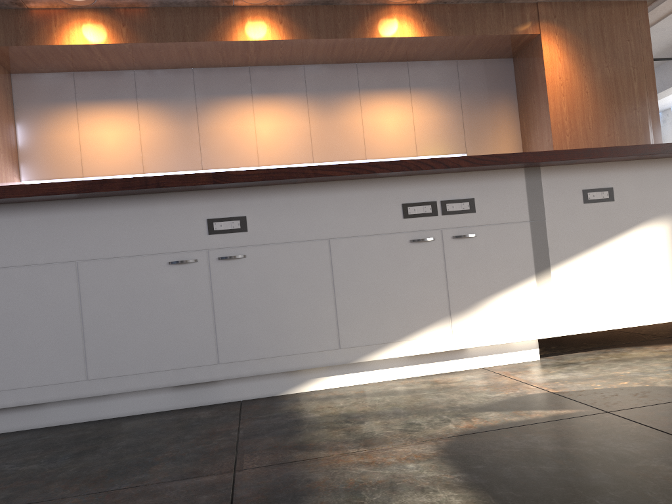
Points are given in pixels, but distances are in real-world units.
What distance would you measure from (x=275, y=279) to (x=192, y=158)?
2937 millimetres

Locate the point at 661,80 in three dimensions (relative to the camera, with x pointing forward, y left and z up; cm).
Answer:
(1130, -584, 358)

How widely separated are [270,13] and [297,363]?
329 centimetres

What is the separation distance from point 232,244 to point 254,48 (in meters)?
2.89

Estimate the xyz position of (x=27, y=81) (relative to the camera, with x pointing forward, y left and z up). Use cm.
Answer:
(482, 277, 152)

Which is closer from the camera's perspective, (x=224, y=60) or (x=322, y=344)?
(x=322, y=344)

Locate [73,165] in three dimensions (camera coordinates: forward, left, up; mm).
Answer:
(4857, 2399, 827)

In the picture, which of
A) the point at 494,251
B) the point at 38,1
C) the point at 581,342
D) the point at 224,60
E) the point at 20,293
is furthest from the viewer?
the point at 224,60

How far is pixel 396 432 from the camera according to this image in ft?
5.78

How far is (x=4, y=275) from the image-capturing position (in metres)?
2.30

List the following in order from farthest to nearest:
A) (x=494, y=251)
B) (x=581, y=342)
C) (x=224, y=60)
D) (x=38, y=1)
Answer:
(x=224, y=60) > (x=38, y=1) > (x=581, y=342) > (x=494, y=251)

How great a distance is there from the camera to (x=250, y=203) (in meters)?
2.49

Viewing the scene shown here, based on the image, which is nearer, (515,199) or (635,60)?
(515,199)

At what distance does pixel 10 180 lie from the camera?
180 inches

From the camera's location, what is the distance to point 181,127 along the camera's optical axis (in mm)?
5029

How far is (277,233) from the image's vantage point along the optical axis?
2.50m

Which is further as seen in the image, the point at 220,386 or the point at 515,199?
the point at 515,199

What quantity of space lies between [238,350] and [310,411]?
1.58ft

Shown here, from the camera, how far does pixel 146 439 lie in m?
1.99

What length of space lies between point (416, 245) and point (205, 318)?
0.97 metres

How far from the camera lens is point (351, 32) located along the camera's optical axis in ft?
15.7

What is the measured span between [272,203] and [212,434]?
1.00m

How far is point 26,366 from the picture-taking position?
230cm
